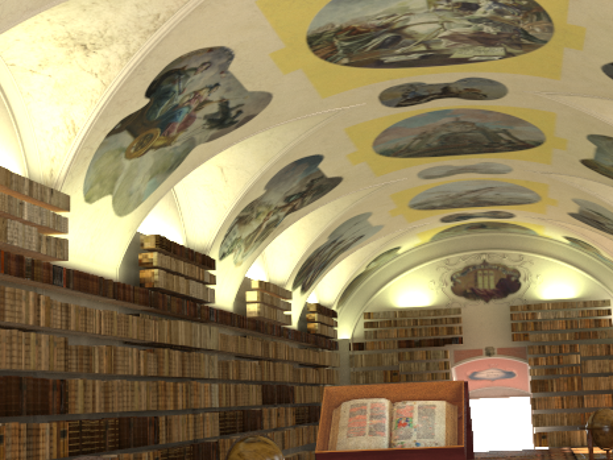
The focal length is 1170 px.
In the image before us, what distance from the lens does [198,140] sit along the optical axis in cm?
1972

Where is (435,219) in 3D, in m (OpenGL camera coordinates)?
(4.10, 0.34, -36.90)

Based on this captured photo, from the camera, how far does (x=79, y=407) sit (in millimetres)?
16372

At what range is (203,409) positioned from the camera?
80.8 feet

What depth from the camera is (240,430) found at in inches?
995

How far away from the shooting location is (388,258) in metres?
41.1

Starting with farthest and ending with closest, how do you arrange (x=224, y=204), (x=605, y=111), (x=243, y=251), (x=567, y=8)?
1. (x=243, y=251)
2. (x=224, y=204)
3. (x=605, y=111)
4. (x=567, y=8)

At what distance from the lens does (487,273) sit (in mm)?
40733

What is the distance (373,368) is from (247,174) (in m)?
18.8

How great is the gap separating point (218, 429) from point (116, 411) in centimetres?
438

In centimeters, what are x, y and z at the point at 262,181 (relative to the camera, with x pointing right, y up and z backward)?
(-88, 100, -2399)

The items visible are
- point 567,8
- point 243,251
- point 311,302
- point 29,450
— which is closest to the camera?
point 29,450

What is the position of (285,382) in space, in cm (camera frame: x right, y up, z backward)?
(-58, -429, -3306)

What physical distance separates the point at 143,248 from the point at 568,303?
22305mm

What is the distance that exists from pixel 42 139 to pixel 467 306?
26197 mm

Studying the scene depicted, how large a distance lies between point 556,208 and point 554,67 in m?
14.9

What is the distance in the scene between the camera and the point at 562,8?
53.9ft

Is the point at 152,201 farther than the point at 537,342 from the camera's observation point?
No

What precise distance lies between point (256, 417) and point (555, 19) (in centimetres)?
1322

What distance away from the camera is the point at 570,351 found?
3905 centimetres

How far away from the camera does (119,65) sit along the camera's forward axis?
1582cm

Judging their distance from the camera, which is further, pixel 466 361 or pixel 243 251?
pixel 466 361
